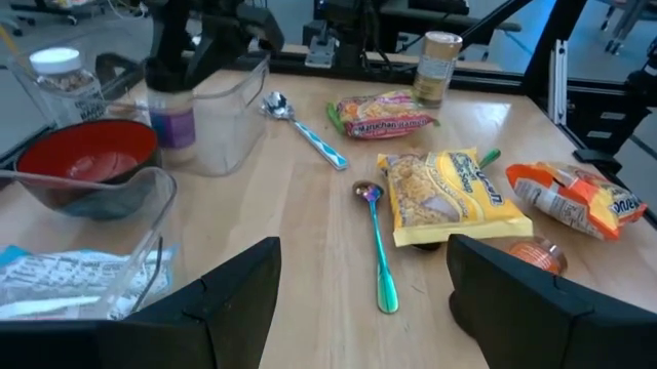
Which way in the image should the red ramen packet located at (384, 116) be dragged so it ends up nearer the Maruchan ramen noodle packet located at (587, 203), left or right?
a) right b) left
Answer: a
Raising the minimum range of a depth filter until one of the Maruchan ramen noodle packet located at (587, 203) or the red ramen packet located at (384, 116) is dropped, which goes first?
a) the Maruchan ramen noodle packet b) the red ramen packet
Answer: a
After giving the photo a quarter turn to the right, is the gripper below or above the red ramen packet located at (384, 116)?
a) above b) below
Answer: a
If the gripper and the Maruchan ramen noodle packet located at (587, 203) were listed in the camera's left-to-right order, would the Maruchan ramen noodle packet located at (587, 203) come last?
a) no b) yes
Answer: b
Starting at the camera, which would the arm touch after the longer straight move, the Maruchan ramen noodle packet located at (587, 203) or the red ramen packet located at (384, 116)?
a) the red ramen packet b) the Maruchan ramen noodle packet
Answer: a
